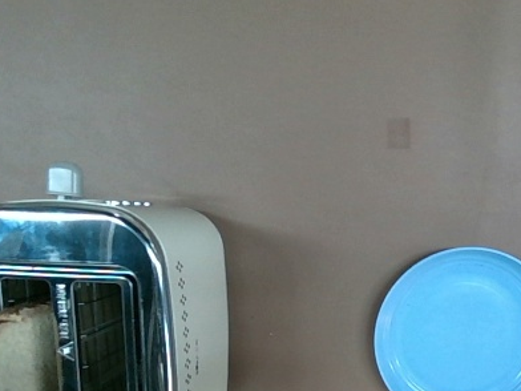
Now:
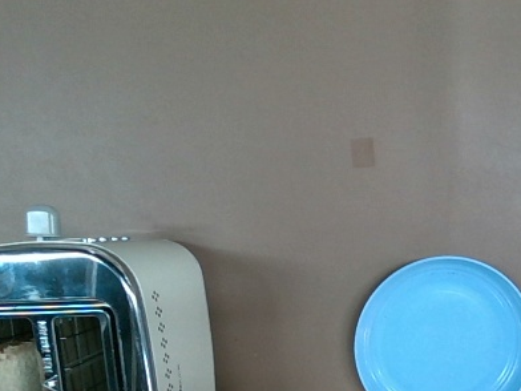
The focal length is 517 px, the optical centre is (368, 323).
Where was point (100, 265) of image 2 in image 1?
[126, 230]
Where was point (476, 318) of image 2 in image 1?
[500, 313]
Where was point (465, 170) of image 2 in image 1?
[503, 160]
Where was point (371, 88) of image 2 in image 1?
[412, 66]
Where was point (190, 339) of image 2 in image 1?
[209, 314]
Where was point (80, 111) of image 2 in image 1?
[106, 66]
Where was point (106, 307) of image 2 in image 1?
[129, 275]
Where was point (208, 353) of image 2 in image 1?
[224, 328]
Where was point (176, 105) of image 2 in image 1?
[207, 68]
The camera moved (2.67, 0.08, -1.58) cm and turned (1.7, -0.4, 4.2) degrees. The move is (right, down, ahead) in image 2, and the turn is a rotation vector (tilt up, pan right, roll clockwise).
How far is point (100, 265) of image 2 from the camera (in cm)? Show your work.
Same point in image 1: (126, 230)
Lens distortion: small
With the camera's turn undone = (126, 230) rotated by (-1.7, 0.4, -4.2) degrees = (126, 264)
Disparity in x = 126 - 100 = 26 px
Pixels from centre = 126 - 368 = -242 px
Depth = (focal length * move right - pixels from centre * move ahead) / disparity = (517 * 2.67 - (-242) * (-1.58)) / 26 = (1380.39 - 382.36) / 26 = 998.03 / 26 = 38.4 cm
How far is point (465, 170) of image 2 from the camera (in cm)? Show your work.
Same point in image 1: (503, 160)
Lens distortion: small
With the camera's turn undone = (503, 160) rotated by (-1.7, 0.4, -4.2) degrees = (494, 167)
Disparity in x = 494 - 465 = 29 px
Pixels from centre = 494 - 368 = 126 px
Depth = (focal length * move right - pixels from centre * move ahead) / disparity = (517 * 2.67 - 126 * (-1.58)) / 29 = (1380.39 - (-199.08)) / 29 = 1579.47 / 29 = 54.5 cm
